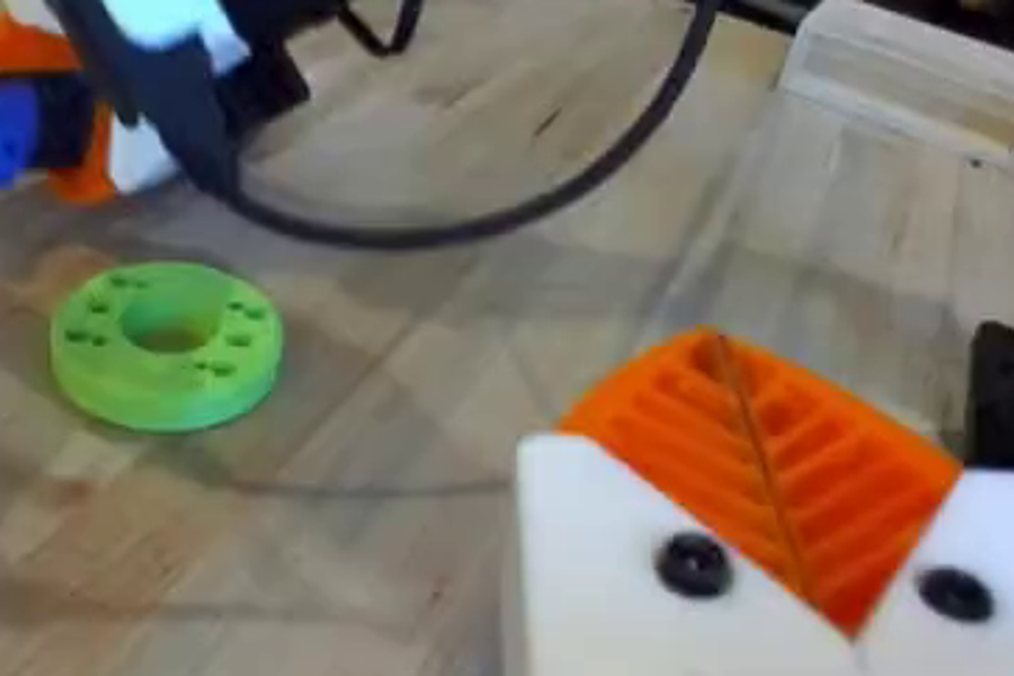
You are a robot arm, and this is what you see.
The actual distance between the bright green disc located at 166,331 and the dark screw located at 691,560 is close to 35.1 centimeters.
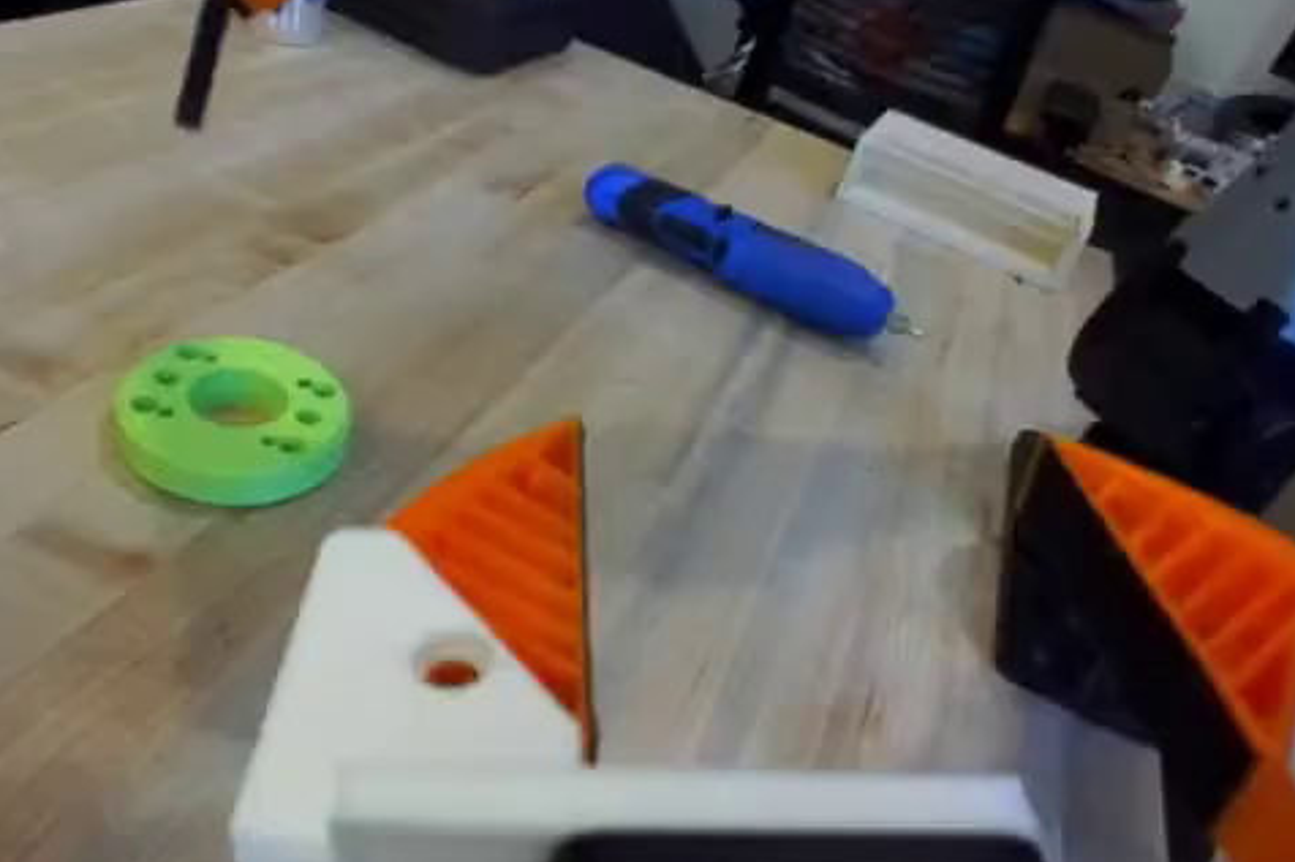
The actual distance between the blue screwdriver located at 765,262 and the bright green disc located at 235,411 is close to 33.1 centimeters.
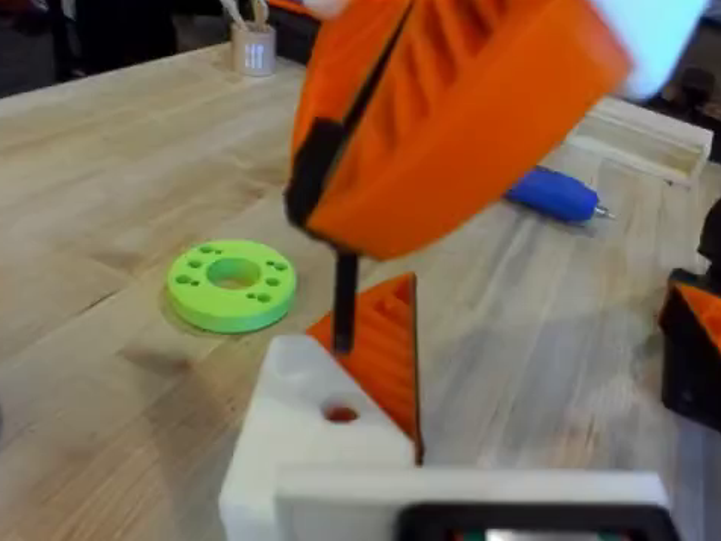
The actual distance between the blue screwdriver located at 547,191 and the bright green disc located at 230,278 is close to 34.2 centimeters.
